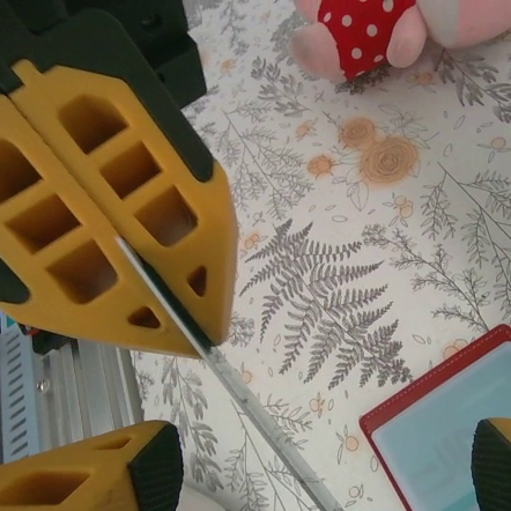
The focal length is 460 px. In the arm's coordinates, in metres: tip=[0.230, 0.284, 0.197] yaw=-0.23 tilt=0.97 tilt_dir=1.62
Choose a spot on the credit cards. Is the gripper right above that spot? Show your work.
Credit cards: at (480, 445)
Where the gripper would land: (451, 474)
Offset right in the picture ≈ 0.029 m
Offset up in the picture ≈ -0.001 m
Picture right, in the arm's axes = (cos(yaw), sin(yaw)) = (cos(-0.23), sin(-0.23)) = (0.974, -0.228)
Picture up, in the arm's axes = (-sin(yaw), cos(yaw)) = (0.228, 0.974)
Move = offset right * picture right + offset up * picture up = 0.029 * (0.974, -0.228) + (-0.001) * (0.228, 0.974) = (0.028, -0.008) m
Goal = tip + move = (0.230, 0.284) + (0.028, -0.008) = (0.258, 0.276) m
Length of the move = sqrt(0.028^2 + (-0.008)^2) = 0.029 m
Lined up (within 0.02 m)? 0.029 >= 0.02, so no
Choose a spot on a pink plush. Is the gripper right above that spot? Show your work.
Pink plush: at (416, 29)
Where the gripper would land: (451, 474)
Offset right in the picture ≈ 0.020 m (measured in the arm's xy plane; from this camera angle, the point appears left of the landing spot)
Offset up in the picture ≈ 0.285 m
Picture right, in the arm's axes = (cos(yaw), sin(yaw)) = (cos(-0.23), sin(-0.23)) = (0.974, -0.228)
Picture up, in the arm's axes = (-sin(yaw), cos(yaw)) = (0.228, 0.974)
Move = offset right * picture right + offset up * picture up = 0.020 * (0.974, -0.228) + 0.285 * (0.228, 0.974) = (0.084, 0.273) m
Goal = tip + move = (0.230, 0.284) + (0.084, 0.273) = (0.314, 0.557) m
Length of the move = sqrt(0.084^2 + 0.273^2) = 0.286 m
Lined up (within 0.02 m)? 0.286 >= 0.02, so no
